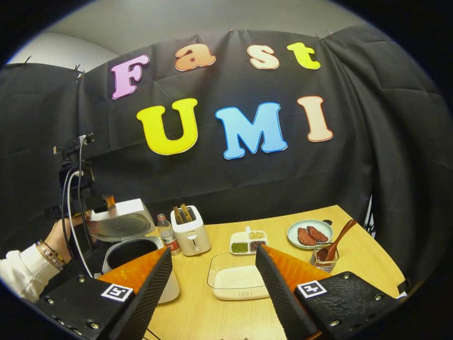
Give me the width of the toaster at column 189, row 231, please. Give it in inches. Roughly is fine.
~5in
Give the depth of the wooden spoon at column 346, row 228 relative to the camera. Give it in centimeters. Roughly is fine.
~37cm
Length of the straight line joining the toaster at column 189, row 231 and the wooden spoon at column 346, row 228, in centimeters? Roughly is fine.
~54cm
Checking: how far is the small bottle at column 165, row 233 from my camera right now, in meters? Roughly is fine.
~0.61m
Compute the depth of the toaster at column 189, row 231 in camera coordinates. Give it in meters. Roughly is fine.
~0.59m
